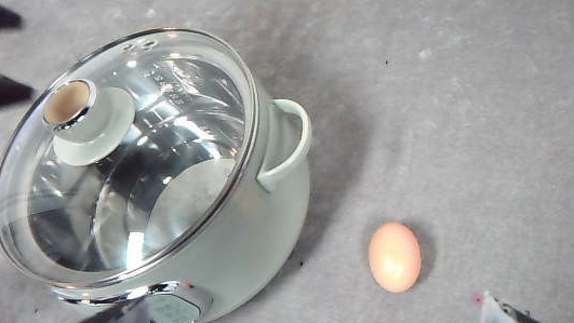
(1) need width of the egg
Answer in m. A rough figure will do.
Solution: 0.04
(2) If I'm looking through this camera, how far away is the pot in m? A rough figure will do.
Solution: 0.50
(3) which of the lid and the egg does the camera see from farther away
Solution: lid
